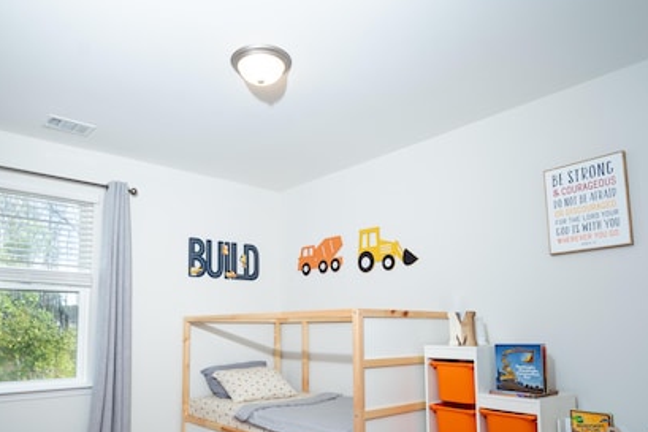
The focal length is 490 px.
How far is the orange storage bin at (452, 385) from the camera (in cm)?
278.9
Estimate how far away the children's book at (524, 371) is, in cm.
263.1
